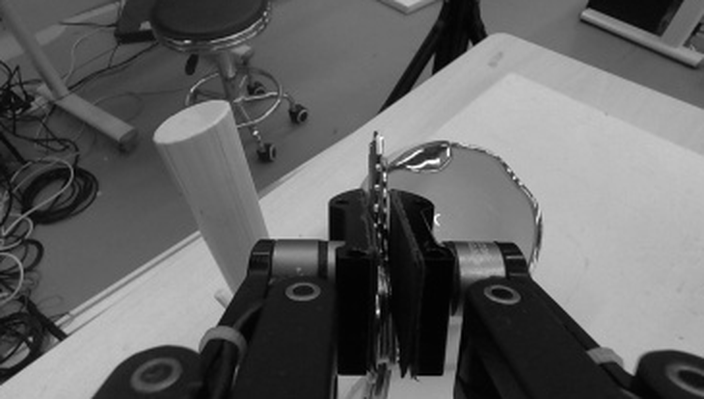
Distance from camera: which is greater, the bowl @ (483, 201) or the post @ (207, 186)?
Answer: bowl
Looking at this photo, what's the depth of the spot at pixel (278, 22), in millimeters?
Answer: 1944
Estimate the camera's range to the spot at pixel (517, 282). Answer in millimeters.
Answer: 76
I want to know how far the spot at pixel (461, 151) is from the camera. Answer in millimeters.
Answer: 314
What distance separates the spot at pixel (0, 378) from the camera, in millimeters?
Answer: 895
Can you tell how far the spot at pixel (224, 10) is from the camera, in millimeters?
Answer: 1068
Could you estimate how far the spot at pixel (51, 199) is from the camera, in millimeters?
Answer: 1234
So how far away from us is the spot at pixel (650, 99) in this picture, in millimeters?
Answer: 543
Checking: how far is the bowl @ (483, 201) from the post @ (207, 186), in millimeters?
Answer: 260
